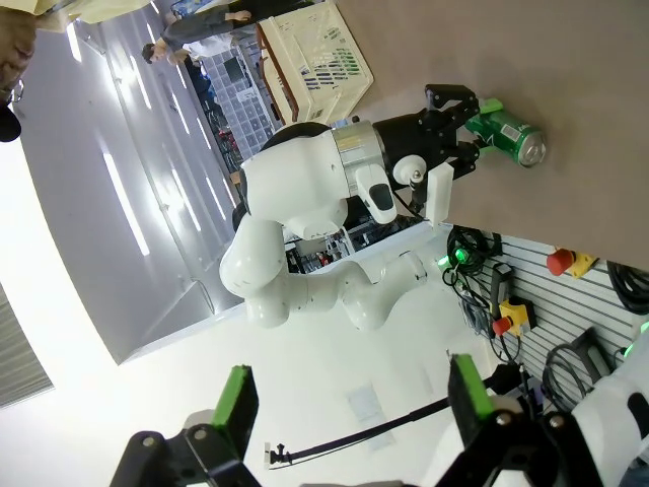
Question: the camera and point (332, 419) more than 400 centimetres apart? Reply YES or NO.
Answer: NO

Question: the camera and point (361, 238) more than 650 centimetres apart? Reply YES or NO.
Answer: NO

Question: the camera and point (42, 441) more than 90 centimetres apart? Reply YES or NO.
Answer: YES

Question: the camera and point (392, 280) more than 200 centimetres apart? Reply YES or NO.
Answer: NO

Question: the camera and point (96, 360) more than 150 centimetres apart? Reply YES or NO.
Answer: YES

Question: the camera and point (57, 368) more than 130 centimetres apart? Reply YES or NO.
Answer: YES

